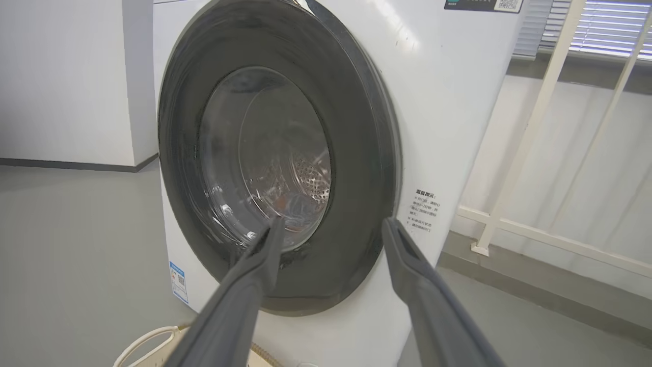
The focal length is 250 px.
The surface at (161,18) sits 389mm from the camera.
The surface at (369,142) and the surface at (65,306) differ in depth, and the closer of them is the surface at (369,142).
For the surface at (409,106) versus the surface at (196,171), the deeper object is the surface at (196,171).
The distance between the lens and the surface at (390,206) is 238mm.
From where the picture was taken, the surface at (429,83) is about 233mm away.
